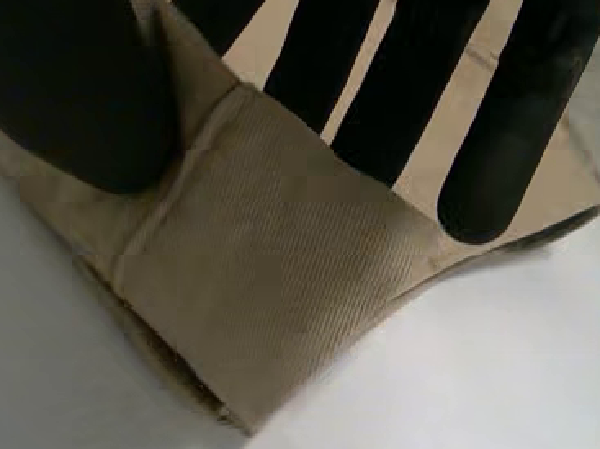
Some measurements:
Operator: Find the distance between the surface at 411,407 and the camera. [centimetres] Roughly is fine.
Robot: 19
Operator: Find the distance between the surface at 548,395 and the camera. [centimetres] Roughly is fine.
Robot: 26
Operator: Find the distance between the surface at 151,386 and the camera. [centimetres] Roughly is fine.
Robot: 13
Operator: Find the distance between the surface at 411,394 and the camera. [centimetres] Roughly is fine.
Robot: 19
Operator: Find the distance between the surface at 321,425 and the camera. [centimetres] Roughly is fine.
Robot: 16
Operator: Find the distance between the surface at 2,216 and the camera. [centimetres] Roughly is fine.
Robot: 13
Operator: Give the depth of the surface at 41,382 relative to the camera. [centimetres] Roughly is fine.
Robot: 12
